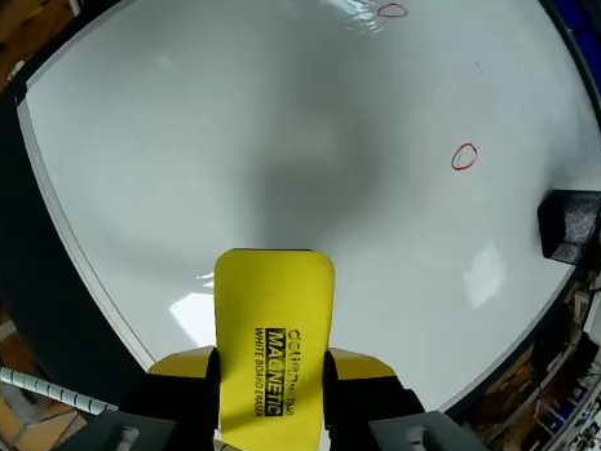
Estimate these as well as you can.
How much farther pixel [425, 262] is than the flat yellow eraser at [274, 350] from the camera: 12.0 cm.
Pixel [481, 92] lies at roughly 22.0 cm from the camera.
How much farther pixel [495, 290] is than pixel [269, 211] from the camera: 4.2 cm.
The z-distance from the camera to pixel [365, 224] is 21.1 cm.
